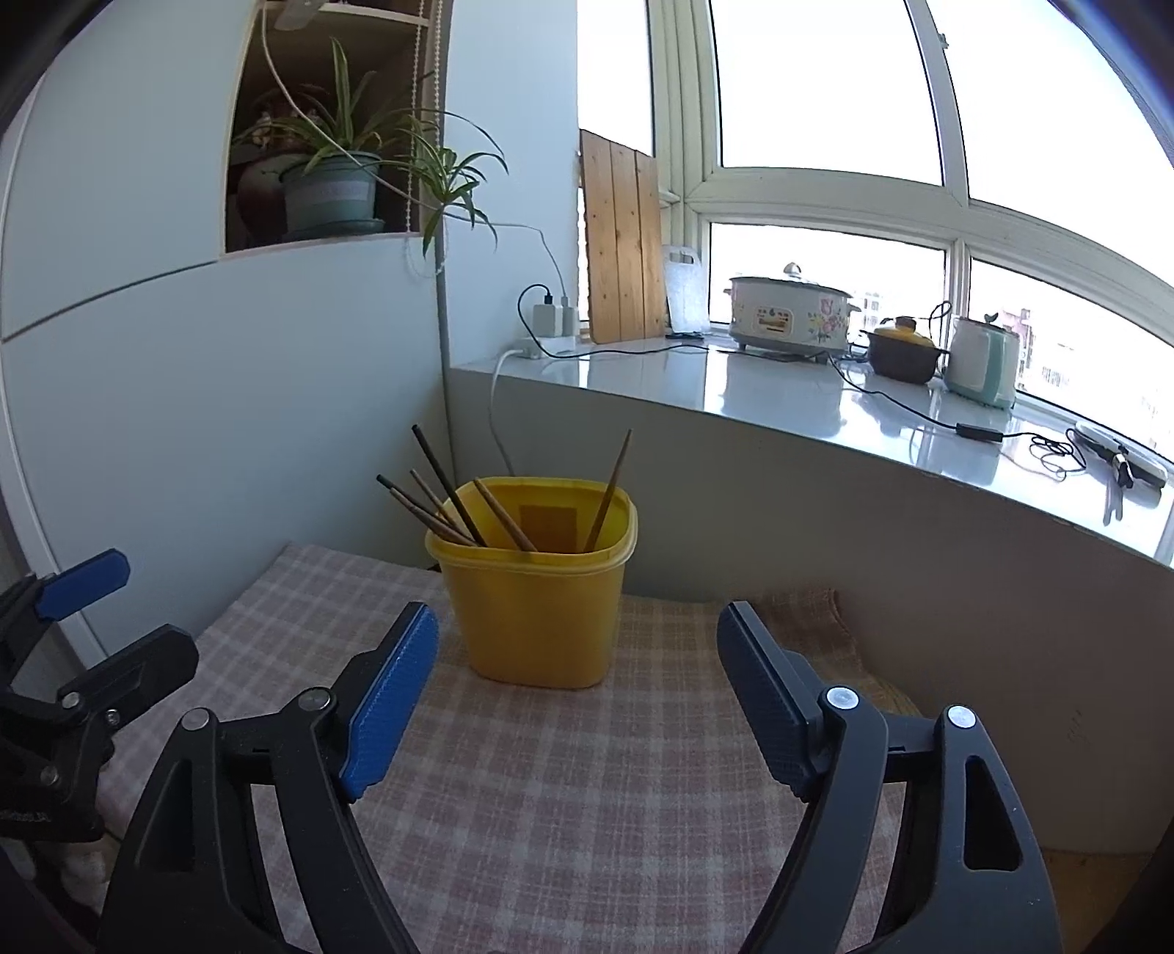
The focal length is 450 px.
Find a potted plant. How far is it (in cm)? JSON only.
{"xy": [334, 195], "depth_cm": 42.0}
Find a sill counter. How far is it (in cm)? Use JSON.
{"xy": [734, 397], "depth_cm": 46.1}
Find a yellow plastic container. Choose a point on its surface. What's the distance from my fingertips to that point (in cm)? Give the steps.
Where the fingertips would meet: pixel (581, 611), depth ≈ 12.9 cm
Yellow plastic container: pixel (536, 617), depth ≈ 29.6 cm
Forward = object depth − fingertip depth = 29.6 − 12.9 = 16.7 cm
Right of the fingertips ≈ -2.9 cm
Down from the fingertips ≈ 5.1 cm
Distance = √(forward² + right² + down²) = √(16.7² + (-2.9)² + 5.1²) = 17.7 cm
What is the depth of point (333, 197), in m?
0.420
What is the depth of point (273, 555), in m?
0.489
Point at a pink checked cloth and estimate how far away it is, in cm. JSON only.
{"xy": [588, 778], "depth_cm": 26.0}
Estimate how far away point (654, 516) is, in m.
0.472
